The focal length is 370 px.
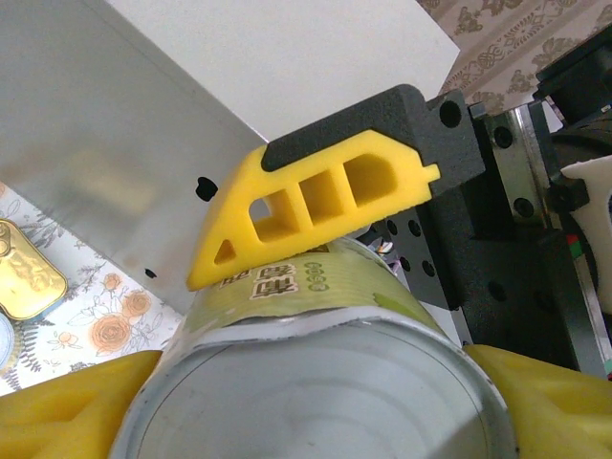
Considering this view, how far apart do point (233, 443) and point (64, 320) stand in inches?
16.45

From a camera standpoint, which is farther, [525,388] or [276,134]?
[276,134]

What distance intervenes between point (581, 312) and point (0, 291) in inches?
17.01

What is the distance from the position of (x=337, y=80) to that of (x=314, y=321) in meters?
0.177

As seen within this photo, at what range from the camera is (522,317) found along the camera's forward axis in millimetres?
105

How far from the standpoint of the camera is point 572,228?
0.318 ft

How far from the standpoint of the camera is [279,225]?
9.4cm

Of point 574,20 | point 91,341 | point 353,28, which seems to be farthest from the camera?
point 574,20

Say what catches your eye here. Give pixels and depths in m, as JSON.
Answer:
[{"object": "short can", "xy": [320, 355], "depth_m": 0.065}, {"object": "flat gold tin", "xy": [29, 277], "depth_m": 0.352}]

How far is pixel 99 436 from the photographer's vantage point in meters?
0.069

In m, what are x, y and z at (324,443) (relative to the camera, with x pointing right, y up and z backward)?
(0.003, -0.039, -0.068)

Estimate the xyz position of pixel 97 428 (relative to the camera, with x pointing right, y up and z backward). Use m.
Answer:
(-0.039, -0.037, -0.068)

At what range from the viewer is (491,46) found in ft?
2.035

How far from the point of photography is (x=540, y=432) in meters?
0.065

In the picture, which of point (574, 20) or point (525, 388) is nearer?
point (525, 388)

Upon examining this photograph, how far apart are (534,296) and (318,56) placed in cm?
16.7

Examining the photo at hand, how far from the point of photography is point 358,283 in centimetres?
7.7

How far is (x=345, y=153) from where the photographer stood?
0.267 feet
